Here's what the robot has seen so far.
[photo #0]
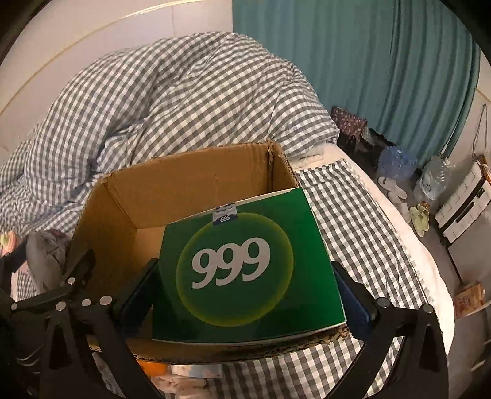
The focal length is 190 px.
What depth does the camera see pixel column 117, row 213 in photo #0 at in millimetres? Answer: about 256 millimetres
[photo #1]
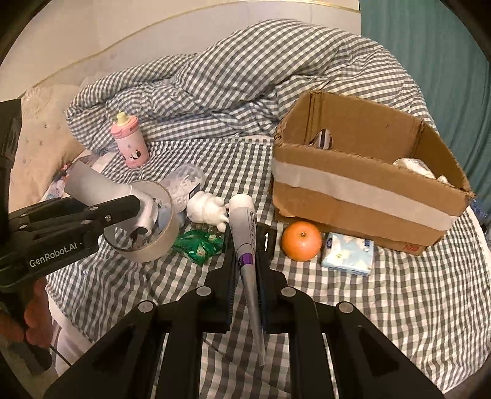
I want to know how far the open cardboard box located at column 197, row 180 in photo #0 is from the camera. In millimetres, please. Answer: about 272 millimetres
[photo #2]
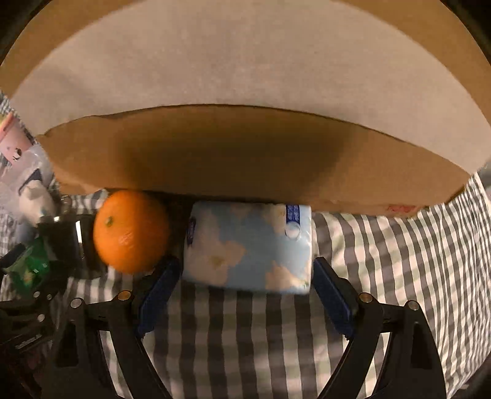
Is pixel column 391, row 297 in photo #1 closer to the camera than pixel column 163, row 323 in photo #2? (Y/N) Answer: N
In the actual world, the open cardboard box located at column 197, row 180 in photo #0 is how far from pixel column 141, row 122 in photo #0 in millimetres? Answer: about 174 millimetres
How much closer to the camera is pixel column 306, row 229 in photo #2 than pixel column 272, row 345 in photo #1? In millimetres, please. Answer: 73 millimetres
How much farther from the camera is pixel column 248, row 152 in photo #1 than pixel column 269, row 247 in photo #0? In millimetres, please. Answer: 355 millimetres
